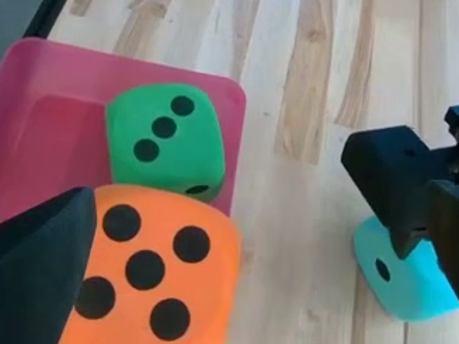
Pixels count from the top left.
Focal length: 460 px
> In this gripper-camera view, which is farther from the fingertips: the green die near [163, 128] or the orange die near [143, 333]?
green die
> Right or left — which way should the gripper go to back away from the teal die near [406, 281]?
left
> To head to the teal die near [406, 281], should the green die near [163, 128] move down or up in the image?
down
